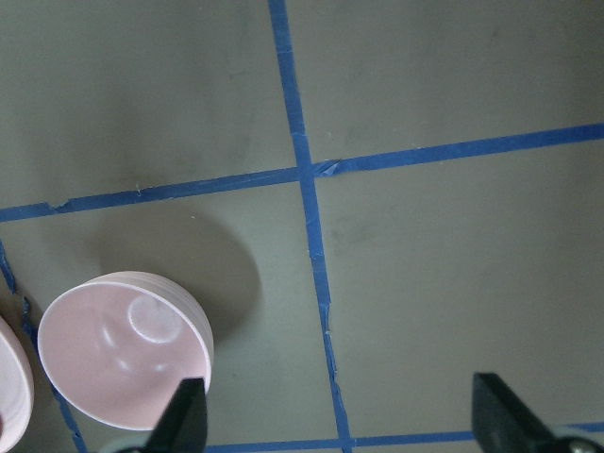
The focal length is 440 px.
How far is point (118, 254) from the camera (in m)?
0.326
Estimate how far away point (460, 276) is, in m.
0.309
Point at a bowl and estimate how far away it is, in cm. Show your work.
Position in the image: (126, 334)
Edges: (61, 392), (196, 301)
Apparent span = sqrt((196 - 61)**2 + (392 - 301)**2) = 163 px
Real span ~ 11.8 cm
Depth = focal length * real span / apparent span = 440 * 11.8 / 163 = 31.9 cm
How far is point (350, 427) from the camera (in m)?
0.363
